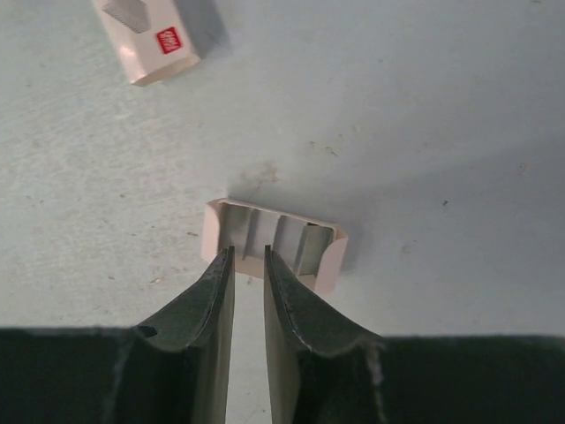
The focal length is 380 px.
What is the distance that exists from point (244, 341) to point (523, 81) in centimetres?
17.4

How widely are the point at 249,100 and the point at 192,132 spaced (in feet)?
0.103

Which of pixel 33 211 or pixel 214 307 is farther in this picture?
pixel 33 211

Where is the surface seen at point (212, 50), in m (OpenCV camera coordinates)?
(-0.030, -0.069, 0.161)

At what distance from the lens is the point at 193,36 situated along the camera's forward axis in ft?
0.525

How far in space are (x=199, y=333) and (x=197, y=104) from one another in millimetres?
125

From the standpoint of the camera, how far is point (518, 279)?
17.0 cm

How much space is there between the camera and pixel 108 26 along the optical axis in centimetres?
14.1

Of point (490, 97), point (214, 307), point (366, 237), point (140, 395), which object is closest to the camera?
point (140, 395)

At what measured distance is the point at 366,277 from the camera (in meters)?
0.183

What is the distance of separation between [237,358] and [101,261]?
96mm

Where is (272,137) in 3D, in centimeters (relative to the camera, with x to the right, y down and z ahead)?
(-0.5, -3.3, 16.9)

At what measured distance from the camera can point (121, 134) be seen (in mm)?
181

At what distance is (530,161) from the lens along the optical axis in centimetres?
15.4

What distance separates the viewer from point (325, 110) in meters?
0.161

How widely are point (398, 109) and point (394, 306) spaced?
91 mm

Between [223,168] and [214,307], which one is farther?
[223,168]

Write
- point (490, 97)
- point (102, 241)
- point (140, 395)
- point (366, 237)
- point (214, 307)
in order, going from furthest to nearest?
1. point (102, 241)
2. point (366, 237)
3. point (490, 97)
4. point (214, 307)
5. point (140, 395)

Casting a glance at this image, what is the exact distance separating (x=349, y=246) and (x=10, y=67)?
0.190 m

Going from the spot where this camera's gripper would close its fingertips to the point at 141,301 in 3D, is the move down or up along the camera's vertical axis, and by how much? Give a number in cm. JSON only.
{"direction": "down", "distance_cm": 3.5}

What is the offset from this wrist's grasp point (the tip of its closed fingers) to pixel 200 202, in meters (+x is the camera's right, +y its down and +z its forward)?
(-0.027, -0.022, 0.037)

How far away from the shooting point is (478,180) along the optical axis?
0.523ft

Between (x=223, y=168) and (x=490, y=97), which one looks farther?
(x=223, y=168)

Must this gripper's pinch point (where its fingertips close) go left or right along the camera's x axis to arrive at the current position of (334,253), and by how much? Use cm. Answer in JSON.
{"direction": "right", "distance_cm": 3.7}

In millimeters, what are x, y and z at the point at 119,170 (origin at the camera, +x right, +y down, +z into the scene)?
(-83, -21, 188)

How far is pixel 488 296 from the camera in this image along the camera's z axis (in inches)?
6.89

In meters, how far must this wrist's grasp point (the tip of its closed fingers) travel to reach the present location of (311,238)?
0.040
